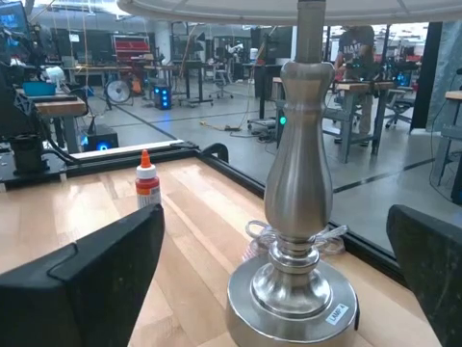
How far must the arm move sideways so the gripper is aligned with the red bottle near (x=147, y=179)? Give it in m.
Left 0.148 m.
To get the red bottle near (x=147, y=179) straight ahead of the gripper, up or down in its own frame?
Down.
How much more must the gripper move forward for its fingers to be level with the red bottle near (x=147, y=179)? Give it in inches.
About 12.8 in.
